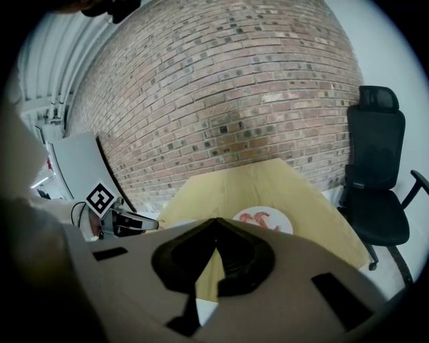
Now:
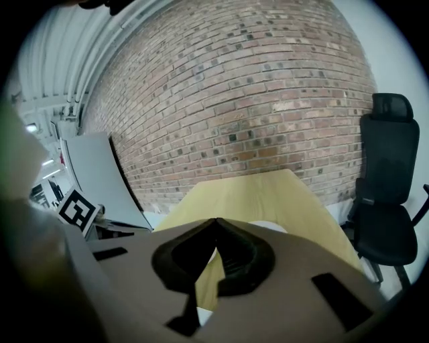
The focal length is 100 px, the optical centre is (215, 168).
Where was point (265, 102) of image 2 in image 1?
[255, 94]
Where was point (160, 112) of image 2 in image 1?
[148, 107]
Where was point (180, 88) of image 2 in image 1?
[169, 81]
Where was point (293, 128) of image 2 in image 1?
[282, 119]
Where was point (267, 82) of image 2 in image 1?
[256, 74]
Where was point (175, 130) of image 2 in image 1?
[164, 125]
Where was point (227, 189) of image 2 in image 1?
[221, 181]
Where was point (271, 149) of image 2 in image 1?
[262, 139]
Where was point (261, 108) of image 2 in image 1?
[250, 100]
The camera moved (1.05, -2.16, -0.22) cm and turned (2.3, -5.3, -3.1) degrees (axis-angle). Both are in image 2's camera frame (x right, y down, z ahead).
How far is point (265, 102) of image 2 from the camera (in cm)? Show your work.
In image 1: (255, 94)
Lens distortion: too large to triangulate
Depth: about 45.3 cm
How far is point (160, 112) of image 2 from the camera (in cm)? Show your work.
In image 1: (148, 107)
Lens distortion: too large to triangulate
Depth: about 62.9 cm
